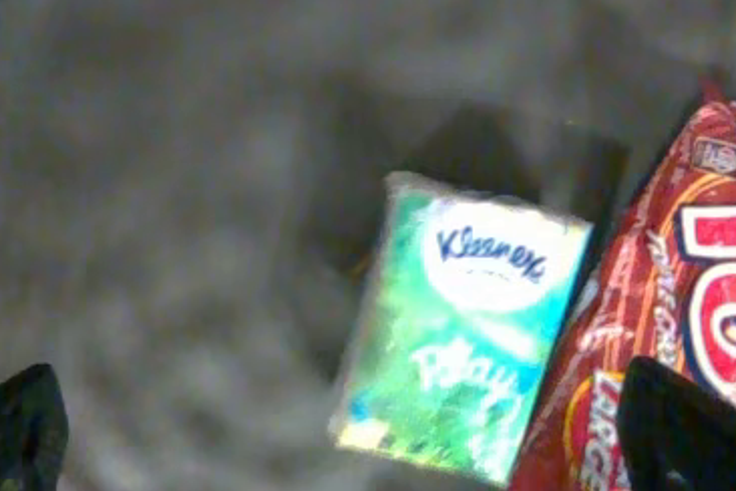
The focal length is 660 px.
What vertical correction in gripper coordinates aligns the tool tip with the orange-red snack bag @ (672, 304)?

down by 3.7 cm

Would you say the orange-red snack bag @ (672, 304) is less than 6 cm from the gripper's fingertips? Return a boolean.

false

